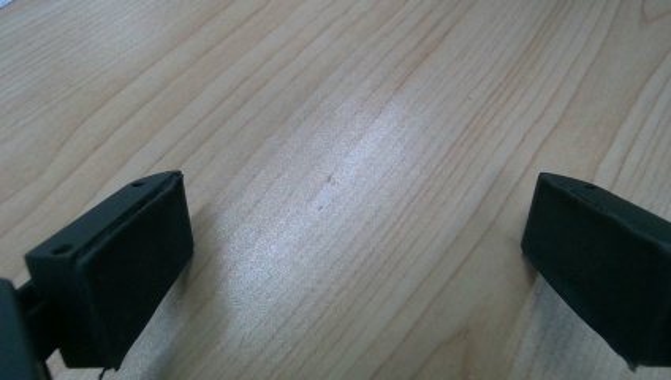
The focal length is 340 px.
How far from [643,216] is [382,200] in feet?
0.192

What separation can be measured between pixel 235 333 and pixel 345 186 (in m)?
0.050

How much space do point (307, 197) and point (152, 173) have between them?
4.8cm

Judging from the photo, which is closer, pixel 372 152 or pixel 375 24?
pixel 372 152

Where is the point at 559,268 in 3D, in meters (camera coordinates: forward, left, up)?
(0.077, -0.050, -0.018)

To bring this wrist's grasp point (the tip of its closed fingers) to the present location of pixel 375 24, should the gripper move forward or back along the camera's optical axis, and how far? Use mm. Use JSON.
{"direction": "forward", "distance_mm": 18}

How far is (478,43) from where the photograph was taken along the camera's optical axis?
0.127 meters

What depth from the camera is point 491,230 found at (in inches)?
3.93

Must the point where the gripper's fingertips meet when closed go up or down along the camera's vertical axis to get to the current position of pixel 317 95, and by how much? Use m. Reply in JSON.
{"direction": "up", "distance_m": 0.034}

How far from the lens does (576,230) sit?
72mm

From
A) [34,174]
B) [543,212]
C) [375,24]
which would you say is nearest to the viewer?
[543,212]

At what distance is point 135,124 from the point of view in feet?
0.365

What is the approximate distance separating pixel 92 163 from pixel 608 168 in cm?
16.2

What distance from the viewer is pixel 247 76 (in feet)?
0.390

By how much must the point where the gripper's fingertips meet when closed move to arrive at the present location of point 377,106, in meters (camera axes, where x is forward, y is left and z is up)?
(0.004, -0.004, 0.030)

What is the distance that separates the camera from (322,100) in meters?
0.116

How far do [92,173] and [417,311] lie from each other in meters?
0.104

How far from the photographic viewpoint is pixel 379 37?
0.417 ft

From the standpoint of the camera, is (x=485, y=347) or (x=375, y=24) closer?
(x=485, y=347)

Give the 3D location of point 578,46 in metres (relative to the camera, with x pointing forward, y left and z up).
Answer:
(0.127, -0.091, 0.054)

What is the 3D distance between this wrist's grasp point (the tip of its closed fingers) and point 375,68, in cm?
4.6

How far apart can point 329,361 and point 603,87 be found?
129 millimetres

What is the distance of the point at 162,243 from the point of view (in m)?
0.073

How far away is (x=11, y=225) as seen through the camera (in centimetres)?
9.8

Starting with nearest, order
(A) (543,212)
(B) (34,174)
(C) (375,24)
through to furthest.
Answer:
1. (A) (543,212)
2. (B) (34,174)
3. (C) (375,24)

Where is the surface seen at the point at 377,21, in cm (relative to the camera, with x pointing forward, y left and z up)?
(13.0, -1.6, 6.4)

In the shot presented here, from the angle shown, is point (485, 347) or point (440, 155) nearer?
point (485, 347)
